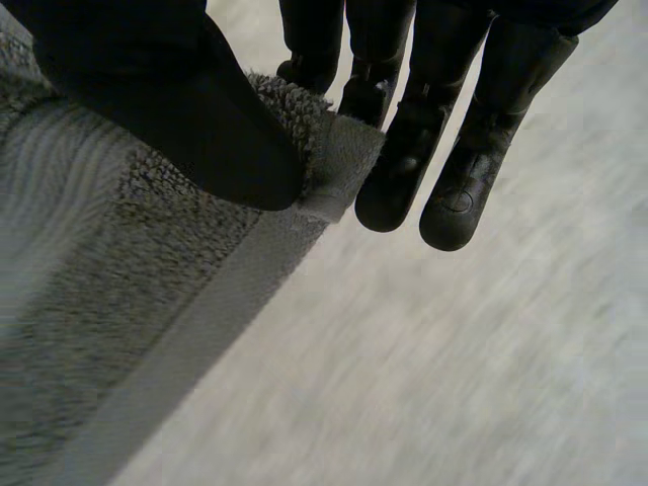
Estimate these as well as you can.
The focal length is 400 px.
Q1. Looking at this photo, what's the depth of the point at (x=645, y=346)? Measure in mm. Return JSON.
A1. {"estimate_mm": 493}

Q2. How much is the distance from the point at (x=267, y=444) to the point at (x=533, y=313)? Measure in mm. Return JSON.
A2. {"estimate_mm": 361}

Q3. How far is it from the point at (x=543, y=127) over to the point at (x=246, y=455)? Measure in mm. Return JSON.
A3. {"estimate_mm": 551}

